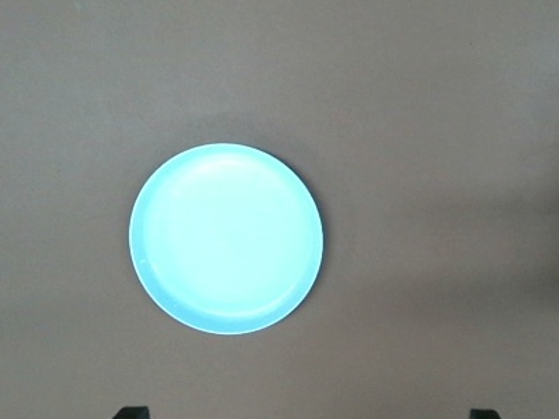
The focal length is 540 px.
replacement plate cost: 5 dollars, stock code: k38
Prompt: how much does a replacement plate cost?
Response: 5 dollars

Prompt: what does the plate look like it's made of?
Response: probably plastic

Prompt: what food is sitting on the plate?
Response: there's no food on it, the plate is empty.

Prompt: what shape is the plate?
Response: it's round.

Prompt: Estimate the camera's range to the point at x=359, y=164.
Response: 0.519 m

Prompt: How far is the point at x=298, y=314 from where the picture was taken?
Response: 0.542 m

